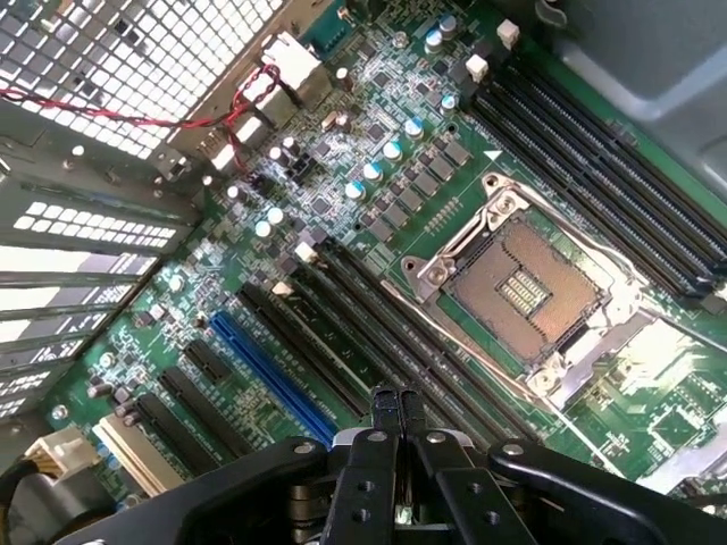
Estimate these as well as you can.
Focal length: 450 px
How wide should I open the fingers to get around the empty processor socket at x=523, y=285?
Answer:
About 57 millimetres.
If you stretched a string from the empty processor socket at x=523, y=285 straight to the motherboard at x=375, y=170, how long would it be?
Answer:
About 89 millimetres.
